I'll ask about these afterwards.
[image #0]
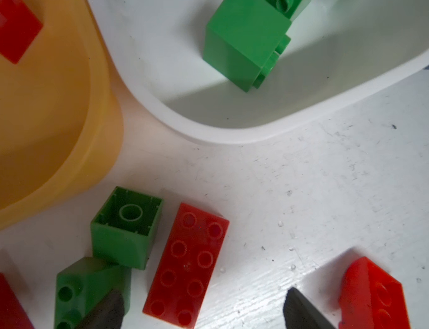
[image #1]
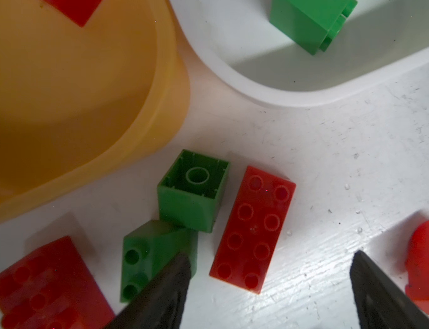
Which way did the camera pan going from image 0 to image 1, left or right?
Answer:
Left.
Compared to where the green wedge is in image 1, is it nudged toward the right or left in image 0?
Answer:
Left.
